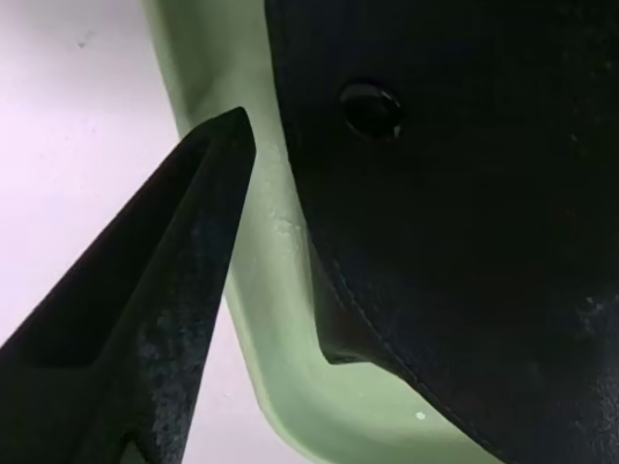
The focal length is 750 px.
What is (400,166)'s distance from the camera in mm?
111

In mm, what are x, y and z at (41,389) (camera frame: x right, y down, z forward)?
(-25, 15, 80)

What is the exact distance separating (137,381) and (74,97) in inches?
3.50

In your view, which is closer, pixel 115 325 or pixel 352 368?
pixel 115 325

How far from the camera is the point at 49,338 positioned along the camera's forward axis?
3.39 inches

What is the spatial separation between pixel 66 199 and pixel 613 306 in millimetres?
119

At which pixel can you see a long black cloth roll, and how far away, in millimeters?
[495,91], 97 millimeters

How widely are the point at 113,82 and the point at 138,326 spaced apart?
8.1 cm

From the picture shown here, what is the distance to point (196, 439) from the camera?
222mm

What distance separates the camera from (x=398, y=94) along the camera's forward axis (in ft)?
0.34

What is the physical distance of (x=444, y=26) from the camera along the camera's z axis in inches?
3.73

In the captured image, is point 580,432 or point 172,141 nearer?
point 580,432

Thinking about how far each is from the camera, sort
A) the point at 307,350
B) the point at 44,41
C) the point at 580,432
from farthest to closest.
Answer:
the point at 307,350 → the point at 44,41 → the point at 580,432

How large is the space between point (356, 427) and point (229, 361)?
3.7 cm

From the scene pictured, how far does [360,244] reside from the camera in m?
0.12

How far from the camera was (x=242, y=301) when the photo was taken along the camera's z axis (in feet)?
0.58

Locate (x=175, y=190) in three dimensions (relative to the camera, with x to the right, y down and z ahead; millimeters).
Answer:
(-17, -6, 107)

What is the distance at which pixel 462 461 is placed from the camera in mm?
197
